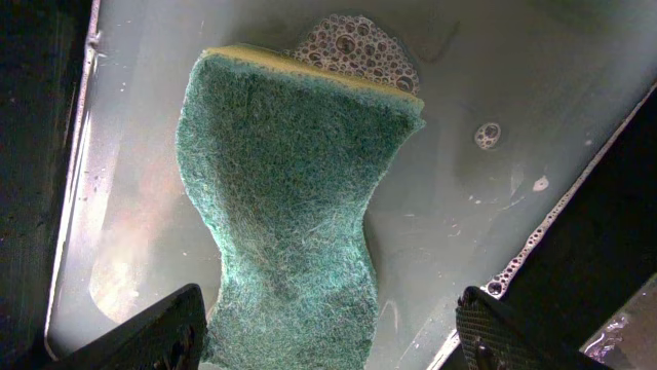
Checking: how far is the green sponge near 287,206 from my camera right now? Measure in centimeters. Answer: about 8.9 centimeters
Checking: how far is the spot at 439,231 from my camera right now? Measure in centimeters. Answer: about 12.4 centimeters
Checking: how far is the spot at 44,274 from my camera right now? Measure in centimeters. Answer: about 14.3 centimeters
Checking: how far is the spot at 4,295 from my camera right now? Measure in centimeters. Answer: about 13.2 centimeters
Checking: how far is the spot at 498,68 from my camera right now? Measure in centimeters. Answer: about 10.2 centimeters
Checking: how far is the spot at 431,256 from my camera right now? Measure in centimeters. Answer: about 12.8 centimeters
